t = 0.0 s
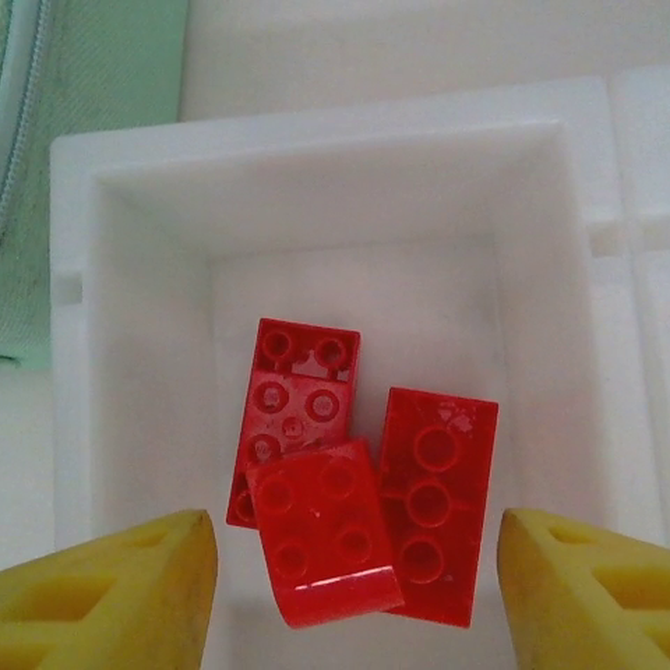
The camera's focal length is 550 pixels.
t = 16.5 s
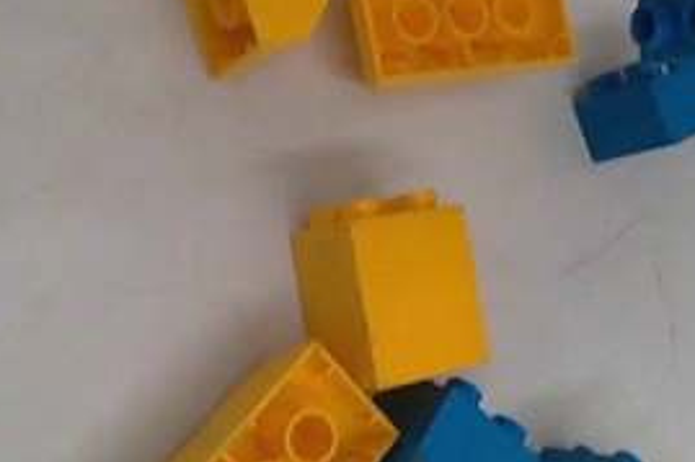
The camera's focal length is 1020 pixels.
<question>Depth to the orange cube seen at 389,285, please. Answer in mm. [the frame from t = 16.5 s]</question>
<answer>231 mm</answer>
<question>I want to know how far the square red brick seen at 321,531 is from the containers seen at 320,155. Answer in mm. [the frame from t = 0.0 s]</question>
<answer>90 mm</answer>
